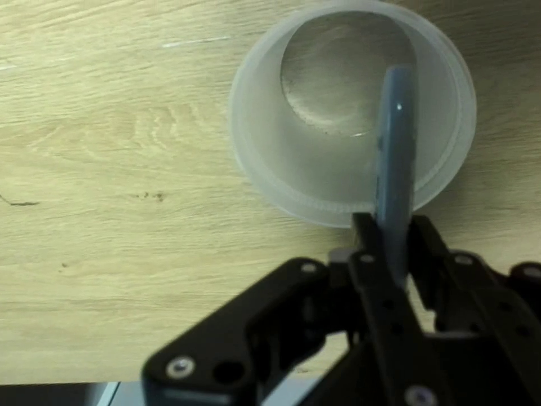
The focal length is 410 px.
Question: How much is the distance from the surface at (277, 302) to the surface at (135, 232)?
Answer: roughly 11.3 inches

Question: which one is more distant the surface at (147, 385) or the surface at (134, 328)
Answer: the surface at (134, 328)

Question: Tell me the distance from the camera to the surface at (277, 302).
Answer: roughly 4.2 inches

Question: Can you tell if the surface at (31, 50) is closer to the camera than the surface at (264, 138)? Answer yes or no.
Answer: no

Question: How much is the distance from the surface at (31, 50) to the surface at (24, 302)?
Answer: roughly 10.7 inches

